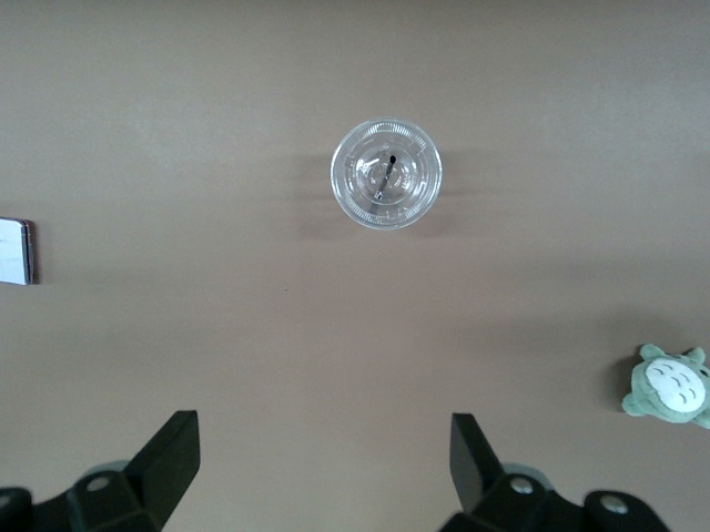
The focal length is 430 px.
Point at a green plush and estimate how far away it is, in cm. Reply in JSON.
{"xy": [669, 382], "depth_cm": 48.9}
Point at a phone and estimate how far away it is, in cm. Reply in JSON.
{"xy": [16, 232], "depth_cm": 54.4}
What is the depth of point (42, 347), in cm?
59.7
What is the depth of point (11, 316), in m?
0.590
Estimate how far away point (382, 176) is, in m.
0.385
